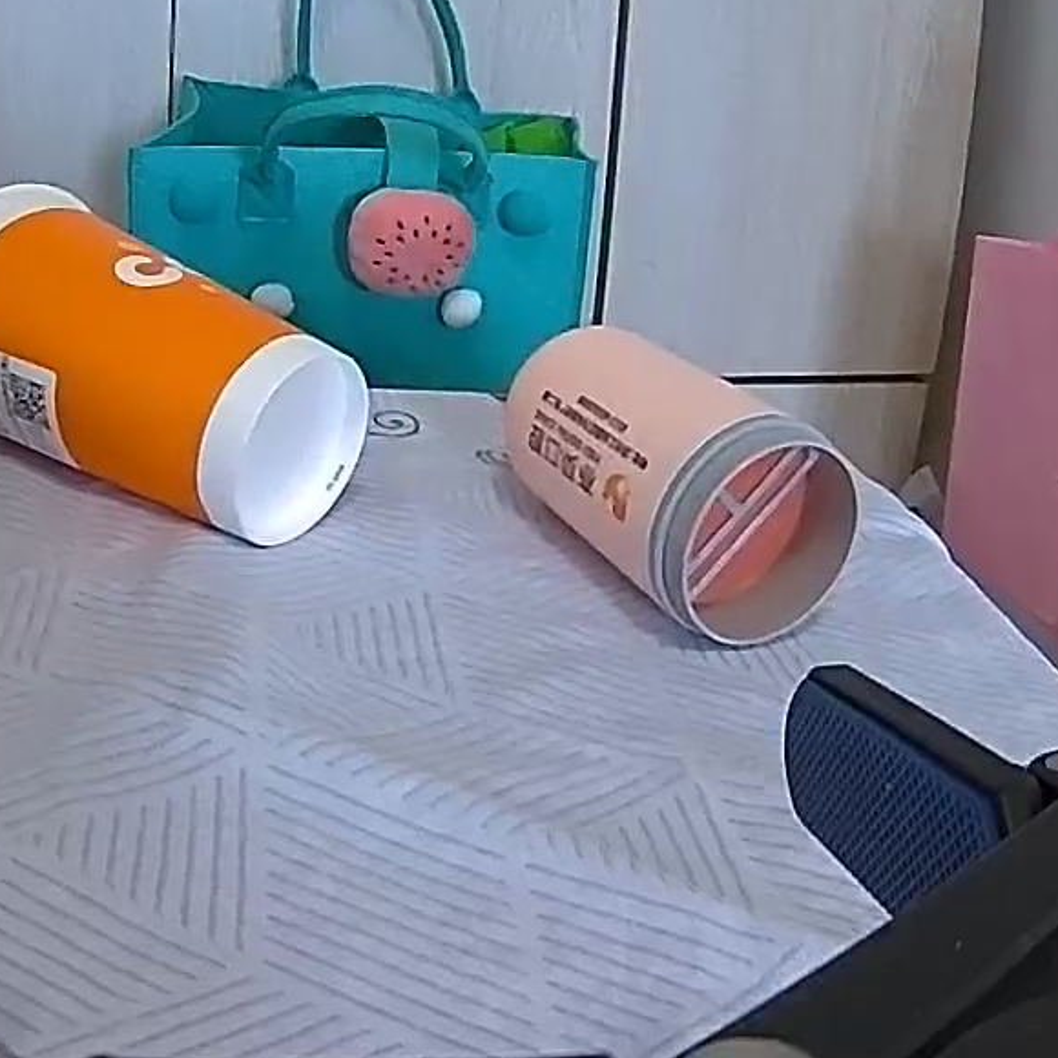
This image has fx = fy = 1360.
Relative to the photo, should the teal felt bag at 365,256 be pushed down or up so it arrives at the pink cup?
Down

Is the pink cup narrow enough to fit between gripper fingers opened all the way to 13 centimeters? Write 1 for yes and 0 for no.
1

To get the pink cup over to the teal felt bag at 365,256, would it have to move closer to the camera or farther from the camera?
Farther

To place the pink cup at the teal felt bag at 365,256, which direction across the image would it travel, left or right?
Left

